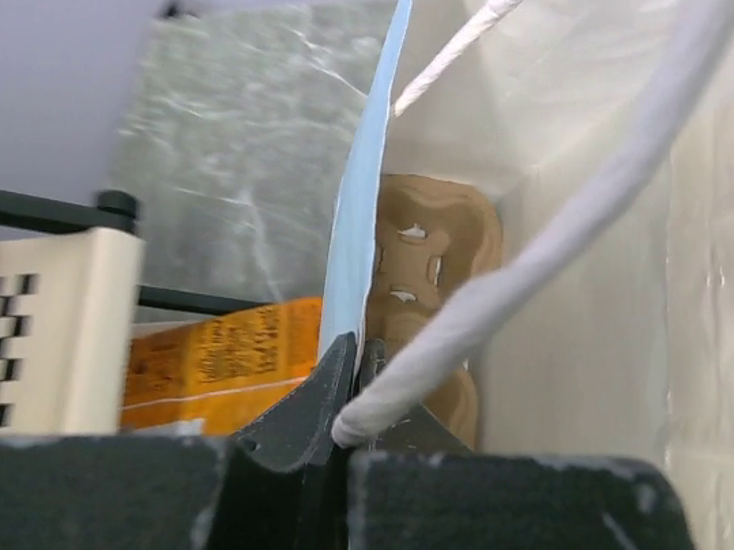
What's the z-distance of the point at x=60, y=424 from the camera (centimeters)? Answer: 27.2
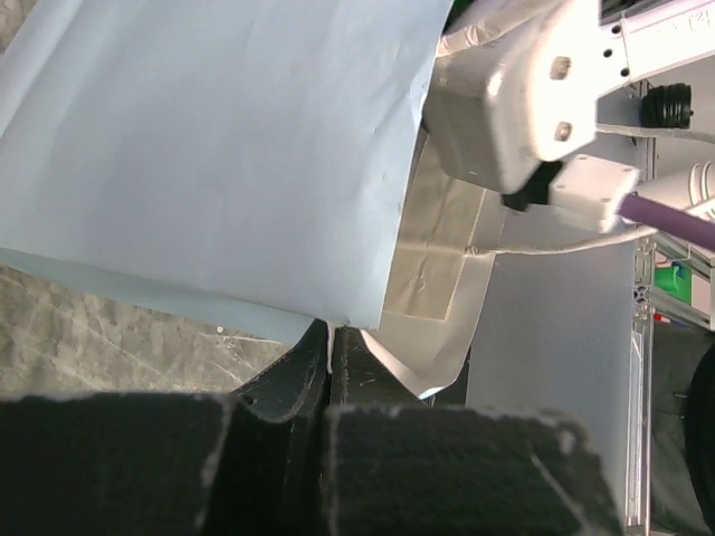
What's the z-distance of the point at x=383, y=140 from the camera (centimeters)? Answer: 11.9
